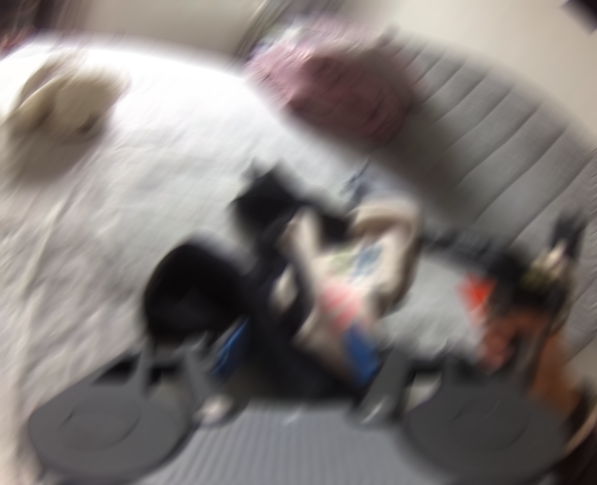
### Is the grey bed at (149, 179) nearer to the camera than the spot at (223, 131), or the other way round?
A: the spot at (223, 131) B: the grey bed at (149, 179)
B

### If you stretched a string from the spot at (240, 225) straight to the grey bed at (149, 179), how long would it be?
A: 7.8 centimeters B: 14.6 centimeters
B

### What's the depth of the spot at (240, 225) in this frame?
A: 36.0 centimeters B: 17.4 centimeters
A

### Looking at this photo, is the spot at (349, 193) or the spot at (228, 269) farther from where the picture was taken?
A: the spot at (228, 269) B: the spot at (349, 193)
B

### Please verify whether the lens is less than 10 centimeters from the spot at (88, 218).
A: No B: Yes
A

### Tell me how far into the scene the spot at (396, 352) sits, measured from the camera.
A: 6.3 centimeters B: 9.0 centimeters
B

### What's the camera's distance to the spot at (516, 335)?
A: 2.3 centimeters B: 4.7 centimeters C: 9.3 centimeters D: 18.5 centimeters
D

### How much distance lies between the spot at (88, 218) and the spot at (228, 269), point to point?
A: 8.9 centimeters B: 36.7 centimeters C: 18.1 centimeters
C

